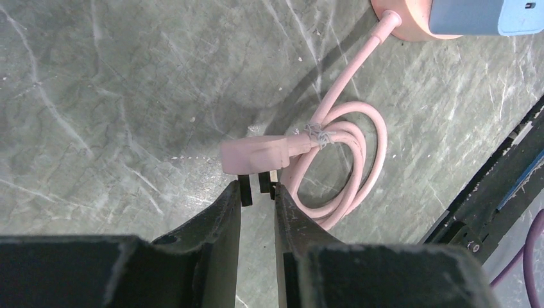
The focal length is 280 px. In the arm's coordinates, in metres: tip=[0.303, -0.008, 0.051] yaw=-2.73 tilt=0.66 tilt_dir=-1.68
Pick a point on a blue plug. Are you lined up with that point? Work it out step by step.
Blue plug: pixel (461, 17)
Where the gripper would land if lowered straight down: (239, 161)
Offset right in the image ≈ 0.118 m
Offset up in the image ≈ 0.089 m
Image right, in the arm's axes = (cos(yaw), sin(yaw)) = (cos(-2.73), sin(-2.73)) = (-0.916, -0.400)
Image up, in the arm's axes = (-sin(yaw), cos(yaw)) = (0.400, -0.916)
Move = offset right · image right + offset up · image up = 0.118 · (-0.916, -0.400) + 0.089 · (0.400, -0.916) = (-0.072, -0.129) m
Target = tip + move = (0.303, -0.008) + (-0.072, -0.129) = (0.231, -0.137) m
Distance to move = √((-0.072)² + (-0.129)²) = 0.148 m
Lined up (within 0.02 m)? 0.148 ≥ 0.02, so no
